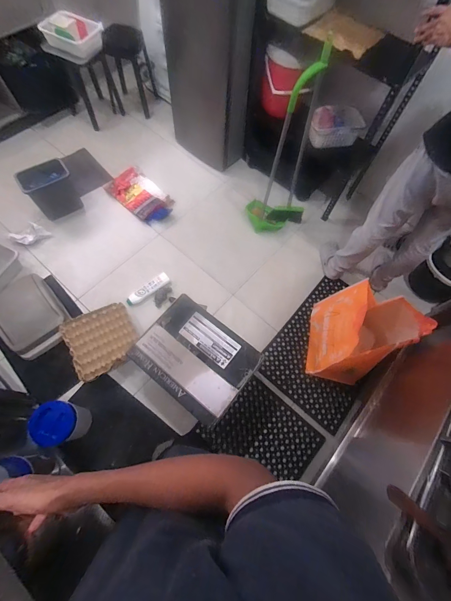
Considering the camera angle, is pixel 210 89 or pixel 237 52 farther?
pixel 210 89

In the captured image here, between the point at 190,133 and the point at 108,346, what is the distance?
1.512 metres

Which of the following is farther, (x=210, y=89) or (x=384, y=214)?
(x=210, y=89)

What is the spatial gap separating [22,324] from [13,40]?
5.580 ft

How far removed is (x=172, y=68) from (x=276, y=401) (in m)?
2.008

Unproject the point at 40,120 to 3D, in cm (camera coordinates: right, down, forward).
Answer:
(-127.1, -124.2, 192.7)

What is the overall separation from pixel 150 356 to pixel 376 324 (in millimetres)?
1044

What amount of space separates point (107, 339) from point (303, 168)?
4.793ft

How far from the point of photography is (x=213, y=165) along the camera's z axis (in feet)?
6.433

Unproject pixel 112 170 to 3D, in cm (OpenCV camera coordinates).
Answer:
(-85.7, -99.0, 213.2)

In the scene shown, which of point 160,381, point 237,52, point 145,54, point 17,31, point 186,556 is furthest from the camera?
point 145,54

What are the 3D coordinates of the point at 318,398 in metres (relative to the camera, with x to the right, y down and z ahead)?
(0.453, 0.477, 1.368)

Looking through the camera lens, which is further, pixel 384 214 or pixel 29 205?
pixel 29 205

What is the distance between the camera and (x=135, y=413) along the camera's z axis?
1352 mm

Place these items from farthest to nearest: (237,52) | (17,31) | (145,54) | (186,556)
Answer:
(145,54), (17,31), (237,52), (186,556)

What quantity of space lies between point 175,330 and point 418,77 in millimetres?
1563

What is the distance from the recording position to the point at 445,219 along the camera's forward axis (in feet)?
3.715

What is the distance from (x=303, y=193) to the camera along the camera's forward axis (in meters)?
1.773

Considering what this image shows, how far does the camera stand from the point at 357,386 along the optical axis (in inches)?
53.98

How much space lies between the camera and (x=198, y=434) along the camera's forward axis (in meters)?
1.283

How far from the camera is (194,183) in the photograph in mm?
2133

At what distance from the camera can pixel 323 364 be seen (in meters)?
1.254

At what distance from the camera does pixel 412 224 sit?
120.7 cm
